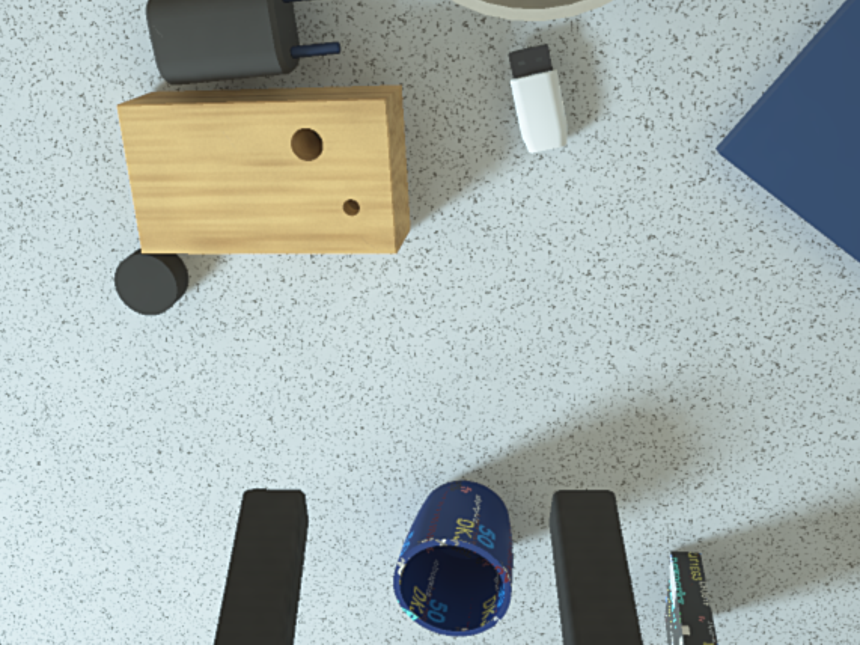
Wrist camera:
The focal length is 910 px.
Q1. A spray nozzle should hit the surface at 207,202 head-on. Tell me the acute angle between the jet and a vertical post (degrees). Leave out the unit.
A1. 0

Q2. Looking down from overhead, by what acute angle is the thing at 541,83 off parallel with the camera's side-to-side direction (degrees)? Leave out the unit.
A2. 76

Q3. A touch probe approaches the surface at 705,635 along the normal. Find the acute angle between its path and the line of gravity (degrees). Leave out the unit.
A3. 90

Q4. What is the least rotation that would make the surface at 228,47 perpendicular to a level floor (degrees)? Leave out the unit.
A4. 89

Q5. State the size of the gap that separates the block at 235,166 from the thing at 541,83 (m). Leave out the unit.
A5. 0.04

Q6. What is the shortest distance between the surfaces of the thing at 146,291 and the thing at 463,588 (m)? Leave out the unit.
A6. 0.13

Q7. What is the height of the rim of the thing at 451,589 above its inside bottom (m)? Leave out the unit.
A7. 0.04

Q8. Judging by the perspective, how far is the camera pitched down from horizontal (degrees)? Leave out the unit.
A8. 65

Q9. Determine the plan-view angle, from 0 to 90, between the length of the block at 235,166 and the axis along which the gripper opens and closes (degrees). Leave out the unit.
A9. 3

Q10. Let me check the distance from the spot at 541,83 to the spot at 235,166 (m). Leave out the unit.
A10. 0.11

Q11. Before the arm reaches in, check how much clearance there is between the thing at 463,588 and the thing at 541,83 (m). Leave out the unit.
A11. 0.14

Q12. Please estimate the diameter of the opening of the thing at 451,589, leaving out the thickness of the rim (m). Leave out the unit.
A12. 0.04

